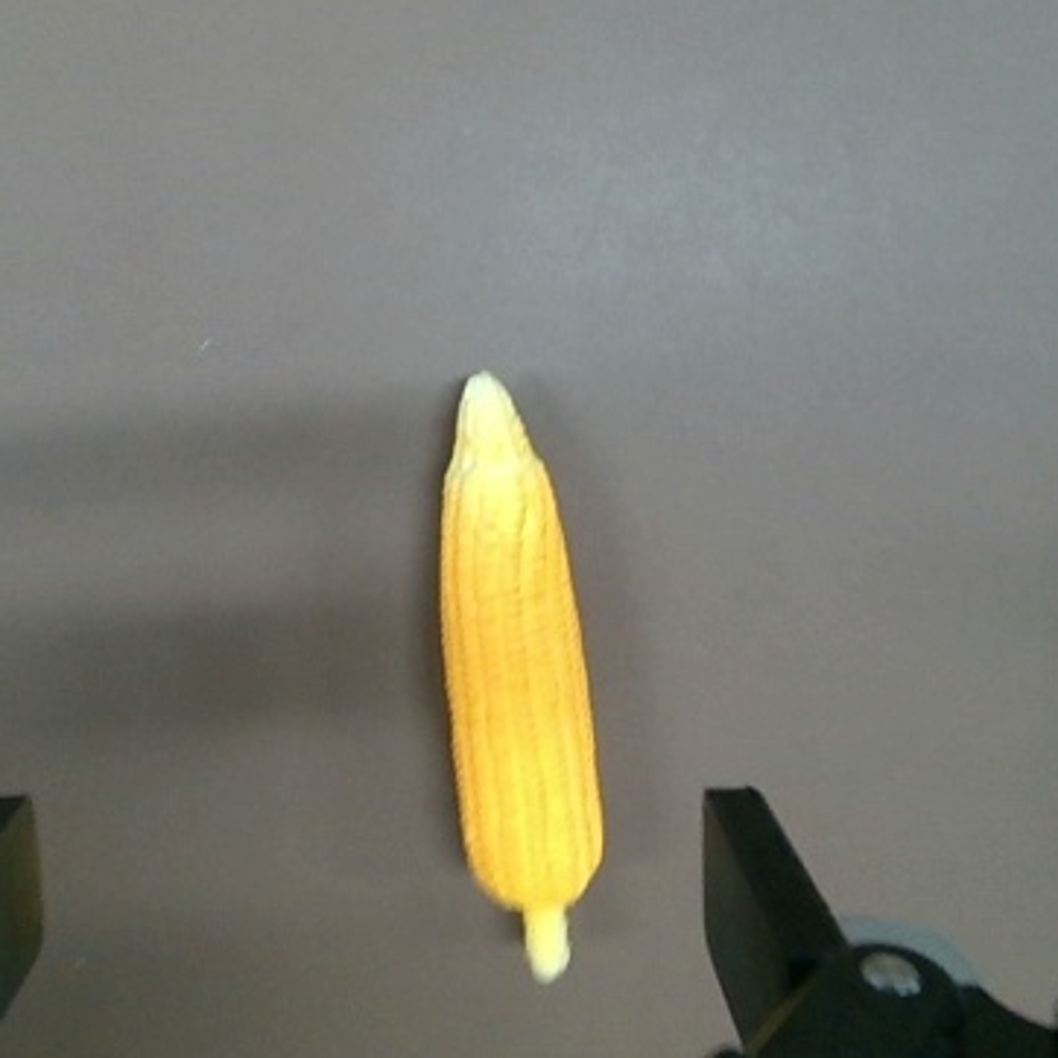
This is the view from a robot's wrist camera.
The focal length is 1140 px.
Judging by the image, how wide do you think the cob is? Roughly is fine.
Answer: About 5 centimeters, judging by the image.
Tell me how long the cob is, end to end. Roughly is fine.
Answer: around 21 centimeters
